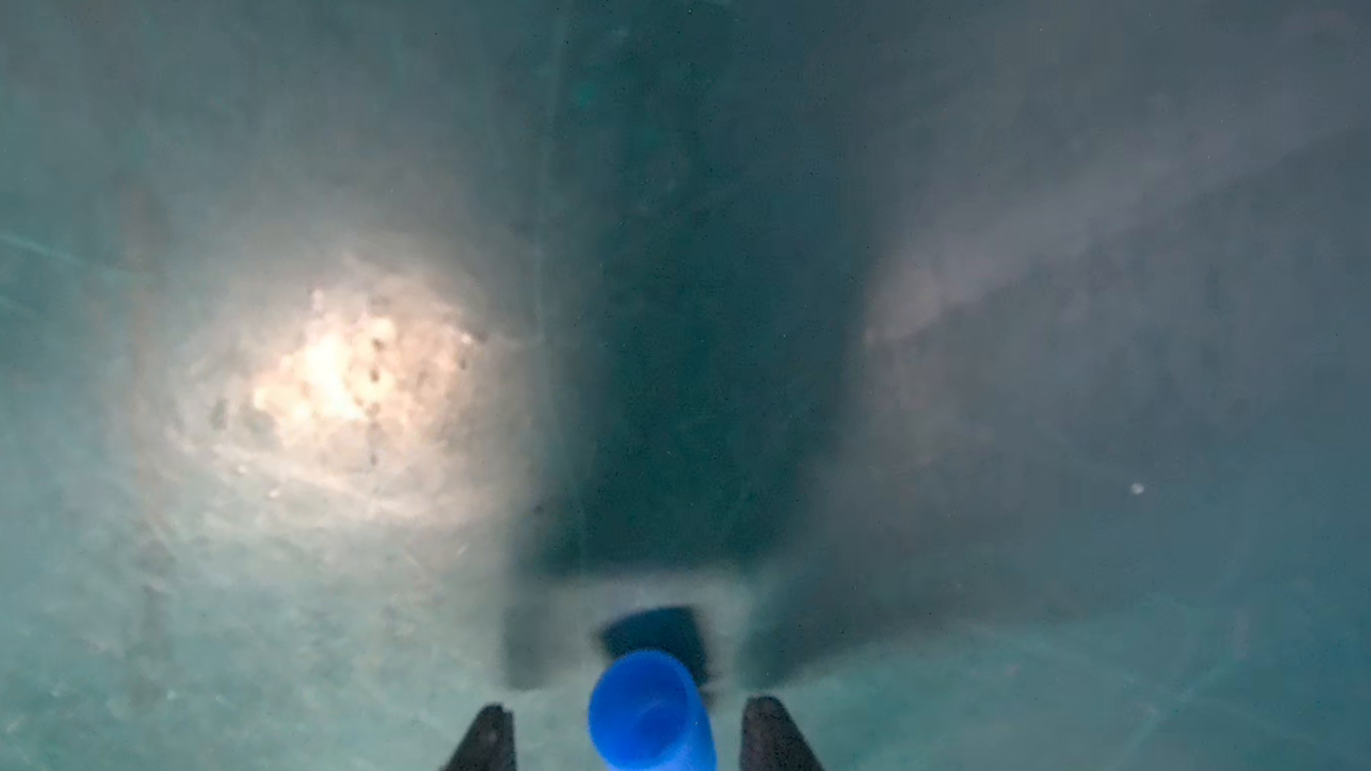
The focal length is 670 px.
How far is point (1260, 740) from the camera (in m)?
0.101
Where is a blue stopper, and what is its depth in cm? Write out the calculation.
Pixel: (649, 723)
Endpoints: (605, 761), (706, 710)
Span in the image = √((706 - 605)² + (761 - 710)²) = 113 px
True span ≈ 1.4 cm
Distance from the camera = focal length × true span / span in the image = 670 × 1.4 / 113 = 8.3 cm
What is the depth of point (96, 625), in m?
0.094
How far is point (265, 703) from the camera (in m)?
0.102
